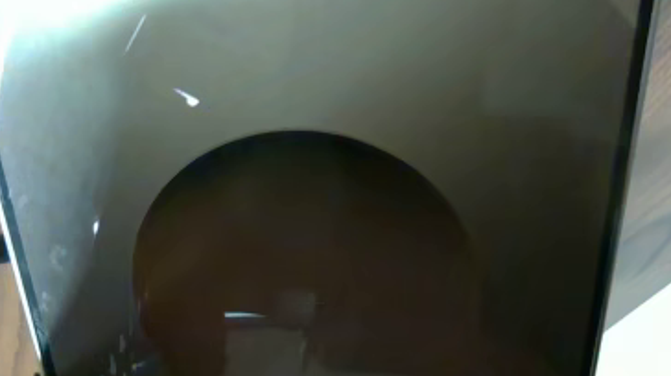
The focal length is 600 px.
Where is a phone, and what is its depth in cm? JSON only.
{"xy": [301, 72], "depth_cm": 6.6}
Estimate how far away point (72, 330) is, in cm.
7.7
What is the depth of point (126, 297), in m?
0.075
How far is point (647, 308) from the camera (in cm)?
57.2
